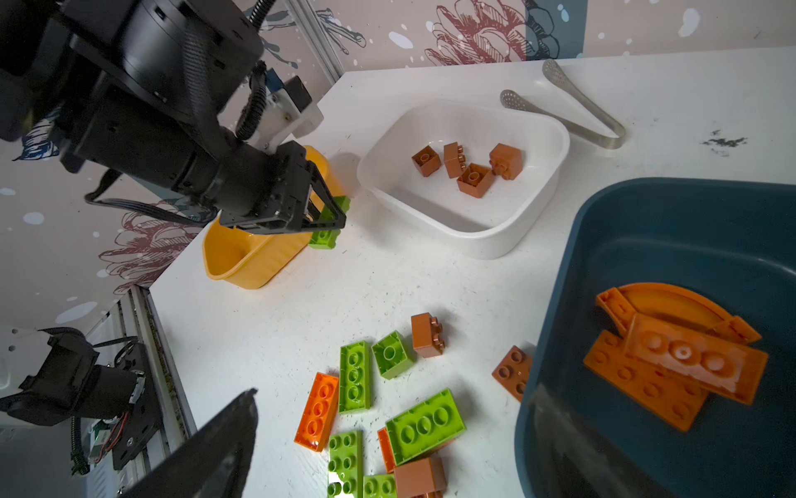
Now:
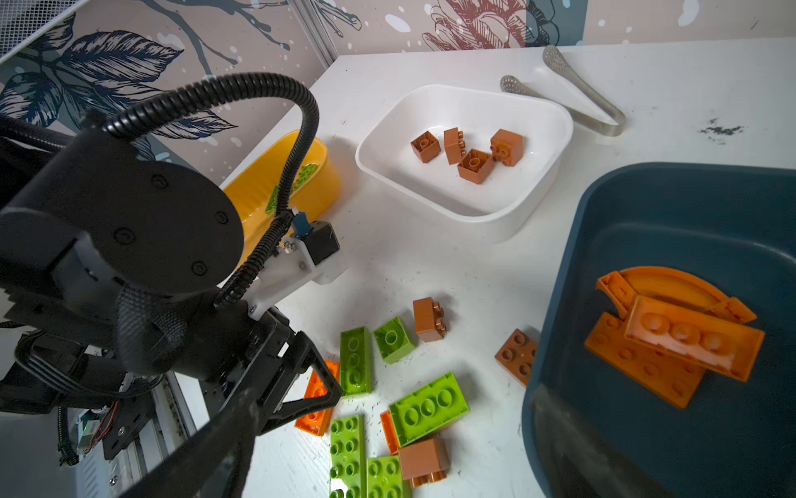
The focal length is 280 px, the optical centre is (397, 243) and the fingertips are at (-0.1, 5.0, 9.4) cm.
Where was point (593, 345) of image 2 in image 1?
[591, 363]
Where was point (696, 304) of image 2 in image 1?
[697, 323]
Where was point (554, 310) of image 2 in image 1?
[550, 322]
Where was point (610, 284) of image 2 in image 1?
[609, 300]
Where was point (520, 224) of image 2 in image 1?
[519, 239]
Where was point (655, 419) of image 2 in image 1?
[656, 442]
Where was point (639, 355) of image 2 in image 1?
[639, 375]
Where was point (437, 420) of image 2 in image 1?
[433, 438]
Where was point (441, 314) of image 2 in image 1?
[439, 329]
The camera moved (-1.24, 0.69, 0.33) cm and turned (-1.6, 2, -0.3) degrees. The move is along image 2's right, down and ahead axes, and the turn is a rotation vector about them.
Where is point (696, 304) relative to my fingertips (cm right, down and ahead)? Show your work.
Same point in image 1: (697, 323)
Lens distortion: small
With the camera's turn undone = (697, 323) rotated by (1.6, -2, 0.3) degrees = (674, 313)
Disparity in x = 674 − 696 = -22 px
Pixels from centre = 674 − 397 = 277 px
Depth = (focal length × move right − pixels from centre × move ahead) / disparity = (280 × (-1.24) − 277 × 0.33) / (-22) = (-347.2 − 91.41) / (-22) = -438.61 / (-22) = 19.9 cm
Right of the camera ≈ 21.4 cm
Down from the camera ≈ 4.1 cm
Offset = (right, down, depth) − fingertips = (21.4, 4.1, 19.9) − (-0.1, 5.0, 9.4) = (21.5, -0.9, 10.5) cm
Between the fingers? no
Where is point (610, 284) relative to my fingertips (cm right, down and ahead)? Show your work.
Same point in image 1: (609, 300)
Lens distortion: small
With the camera's turn undone = (609, 300) rotated by (1.6, -2, 0.3) degrees = (593, 292)
Disparity in x = 593 − 610 = -17 px
Pixels from centre = 593 − 397 = 196 px
Depth = (focal length × move right − pixels from centre × move ahead) / disparity = (280 × (-1.24) − 196 × 0.33) / (-17) = (-347.2 − 64.68) / (-17) = -411.88 / (-17) = 24.2 cm
Right of the camera ≈ 18.5 cm
Down from the camera ≈ 3.3 cm
Offset = (right, down, depth) − fingertips = (18.5, 3.3, 24.2) − (-0.1, 5.0, 9.4) = (18.6, -1.7, 14.8) cm
Between the fingers? no
